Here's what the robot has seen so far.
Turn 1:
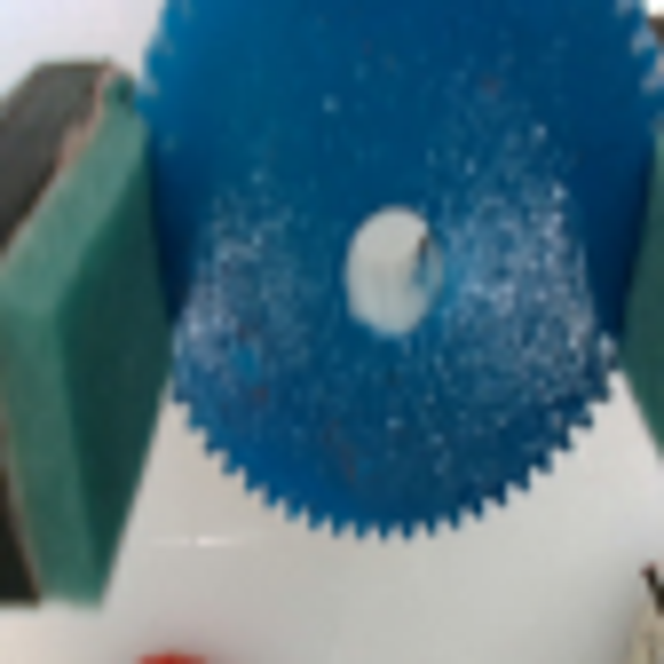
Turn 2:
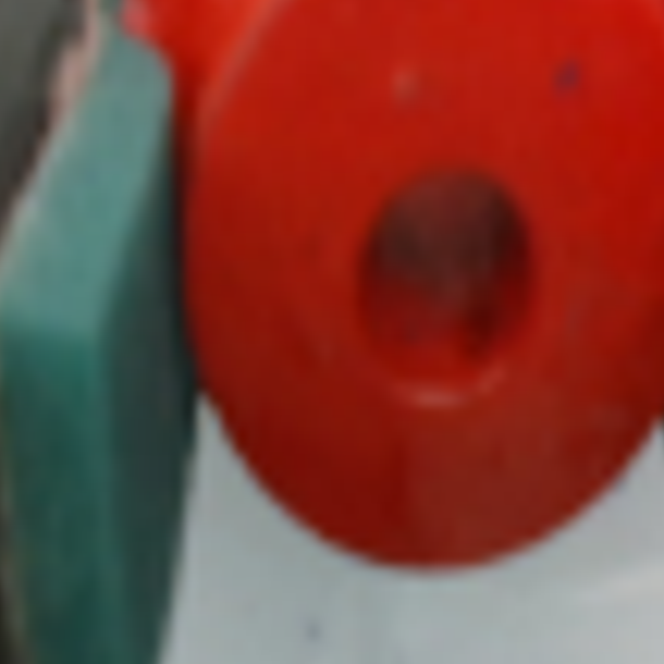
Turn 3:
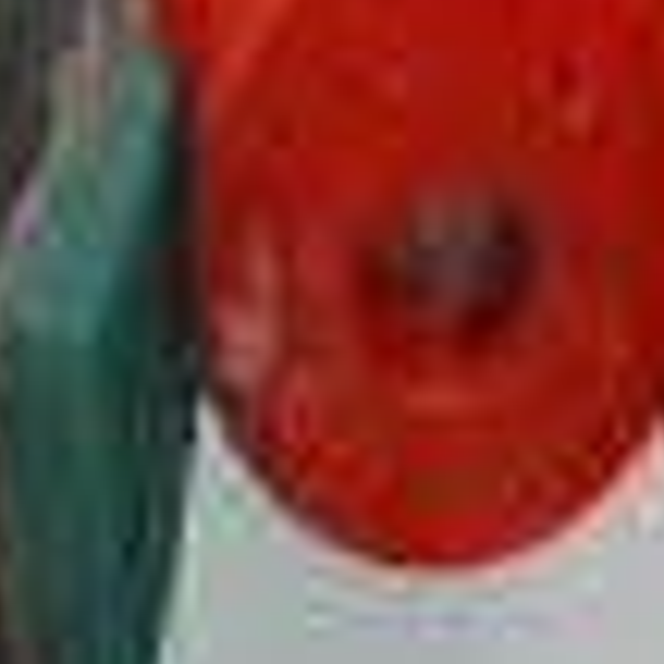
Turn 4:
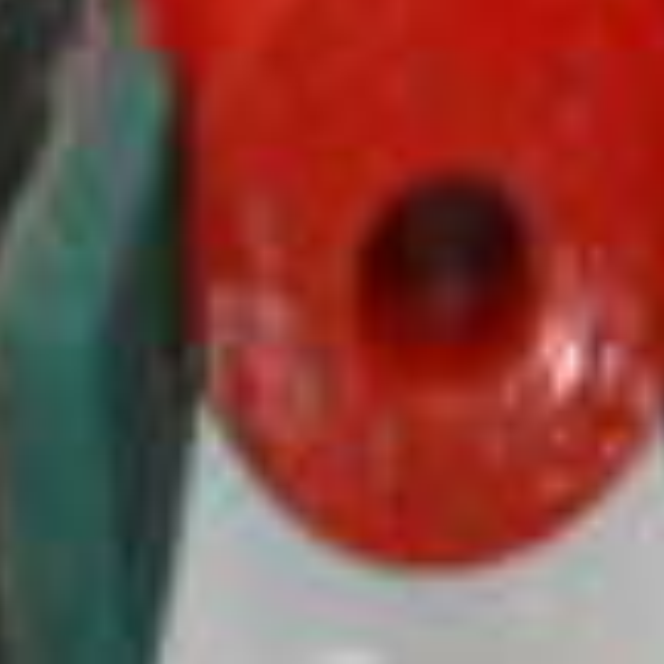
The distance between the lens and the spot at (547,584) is 34 cm.
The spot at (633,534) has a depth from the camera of 34 cm.
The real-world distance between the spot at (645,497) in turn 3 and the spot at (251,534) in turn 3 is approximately 14 cm.
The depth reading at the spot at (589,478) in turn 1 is 37 cm.
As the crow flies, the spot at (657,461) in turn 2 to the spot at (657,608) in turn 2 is 5 cm.
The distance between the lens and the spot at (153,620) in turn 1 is 39 cm.
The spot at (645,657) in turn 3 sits 34 cm from the camera.
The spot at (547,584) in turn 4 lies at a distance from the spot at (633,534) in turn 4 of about 4 cm.
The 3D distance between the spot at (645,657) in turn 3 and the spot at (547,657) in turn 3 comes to 4 cm.
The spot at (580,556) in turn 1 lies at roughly 39 cm from the camera.
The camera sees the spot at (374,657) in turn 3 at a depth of 33 cm.
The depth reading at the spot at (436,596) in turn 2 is 29 cm.
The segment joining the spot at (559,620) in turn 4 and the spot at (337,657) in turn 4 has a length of 9 cm.
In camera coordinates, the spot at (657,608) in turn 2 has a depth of 29 cm.
